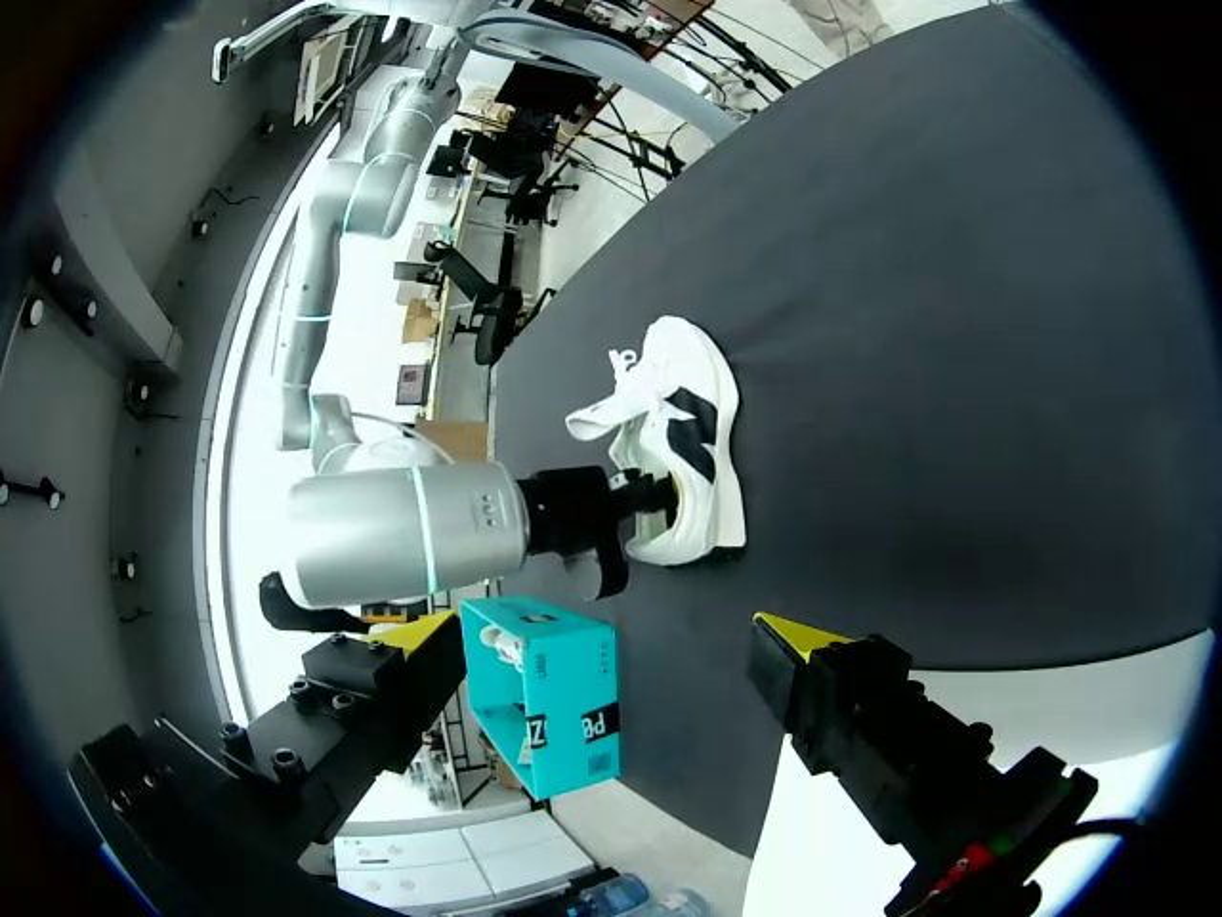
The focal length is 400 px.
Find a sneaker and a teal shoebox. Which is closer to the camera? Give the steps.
Sneaker: pixel (673, 409), depth ≈ 40.3 cm
Teal shoebox: pixel (548, 715), depth ≈ 50.3 cm
Compare the depths: 40.3 < 50.3
Answer: sneaker
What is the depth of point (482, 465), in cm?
30.3
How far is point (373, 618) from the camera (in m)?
1.970
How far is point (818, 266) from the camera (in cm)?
33.1
